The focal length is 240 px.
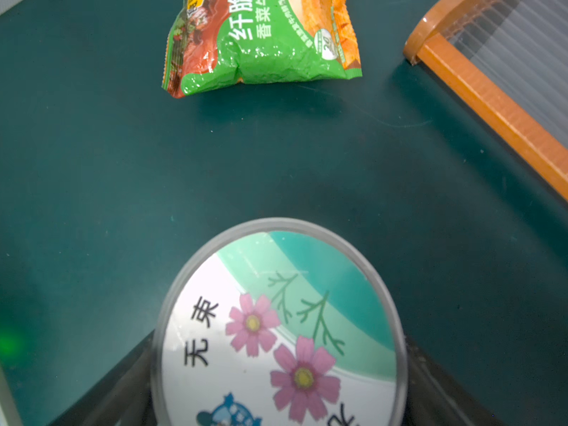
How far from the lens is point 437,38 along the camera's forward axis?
0.589 feet

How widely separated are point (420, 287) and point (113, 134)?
0.260 m

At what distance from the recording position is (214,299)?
0.251 ft

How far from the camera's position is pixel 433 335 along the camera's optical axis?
16.1cm

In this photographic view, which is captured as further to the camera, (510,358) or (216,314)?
(510,358)

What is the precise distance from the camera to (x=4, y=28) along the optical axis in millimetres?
218

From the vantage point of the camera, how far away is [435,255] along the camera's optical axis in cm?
17.2

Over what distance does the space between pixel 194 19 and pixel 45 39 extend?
0.168 metres

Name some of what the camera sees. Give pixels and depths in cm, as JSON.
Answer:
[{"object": "seed container", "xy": [278, 313], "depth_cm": 7.3}, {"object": "shelf", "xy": [506, 121], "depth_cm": 16.6}]

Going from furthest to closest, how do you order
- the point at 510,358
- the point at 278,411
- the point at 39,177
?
1. the point at 39,177
2. the point at 510,358
3. the point at 278,411

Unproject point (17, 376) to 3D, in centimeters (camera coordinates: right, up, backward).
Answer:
(-17.9, -10.2, -15.4)

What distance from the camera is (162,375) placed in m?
0.070

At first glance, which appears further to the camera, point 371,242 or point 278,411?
point 371,242

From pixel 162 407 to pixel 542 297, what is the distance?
0.743 ft

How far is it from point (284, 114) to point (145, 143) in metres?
0.117

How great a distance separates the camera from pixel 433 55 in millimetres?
179

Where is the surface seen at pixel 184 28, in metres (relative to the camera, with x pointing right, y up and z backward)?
(-0.078, 0.134, -0.178)

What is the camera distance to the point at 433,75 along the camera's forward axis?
0.203m
